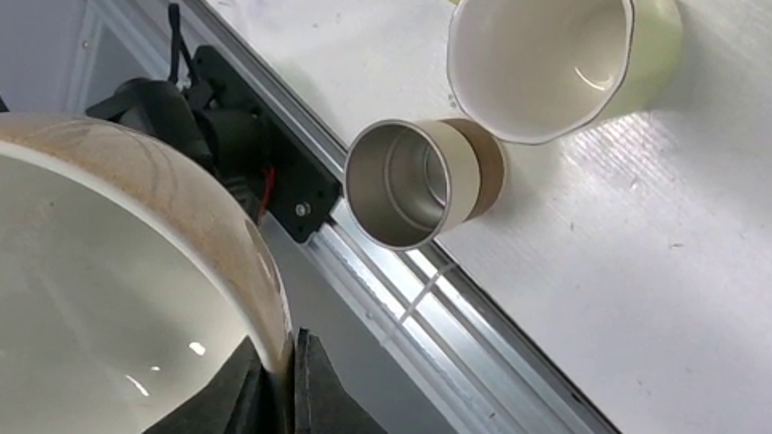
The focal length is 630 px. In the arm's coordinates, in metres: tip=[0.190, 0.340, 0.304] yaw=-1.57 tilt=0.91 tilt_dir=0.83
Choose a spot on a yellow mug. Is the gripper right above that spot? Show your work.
Yellow mug: pixel (566, 40)
Going straight down, the gripper lands at: (661, 185)
Offset right in the picture ≈ -0.053 m
Offset up in the picture ≈ 0.076 m
Picture right, in the arm's axes = (cos(yaw), sin(yaw)) = (cos(-1.57), sin(-1.57)) = (0.001, -1.000)
Picture up, in the arm's axes = (-sin(yaw), cos(yaw)) = (1.000, 0.001)
Move = offset right · picture right + offset up · picture up = -0.053 · (0.001, -1.000) + 0.076 · (1.000, 0.001) = (0.076, 0.053) m
New position = tip + move = (0.190, 0.340) + (0.076, 0.053) = (0.266, 0.393) m
Length of the move = √(0.076² + 0.053²) = 0.093 m
Lined up (within 0.02 m)? 0.093 ≥ 0.02, so no
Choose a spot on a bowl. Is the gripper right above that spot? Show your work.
Bowl: pixel (48, 279)
Going straight down, the gripper lands at: (661, 185)
Offset right in the picture ≈ -0.068 m
Offset up in the picture ≈ 0.007 m, ignoring height (the point only appears below the landing spot because of the viewpoint)
Picture right, in the arm's axes = (cos(yaw), sin(yaw)) = (cos(-1.57), sin(-1.57)) = (0.001, -1.000)
Picture up, in the arm's axes = (-sin(yaw), cos(yaw)) = (1.000, 0.001)
Move = offset right · picture right + offset up · picture up = -0.068 · (0.001, -1.000) + 0.007 · (1.000, 0.001) = (0.007, 0.068) m
New position = tip + move = (0.190, 0.340) + (0.007, 0.068) = (0.197, 0.408) m
Length of the move = √(0.007² + 0.068²) = 0.068 m
Lined up (within 0.02 m)? 0.068 ≥ 0.02, so no
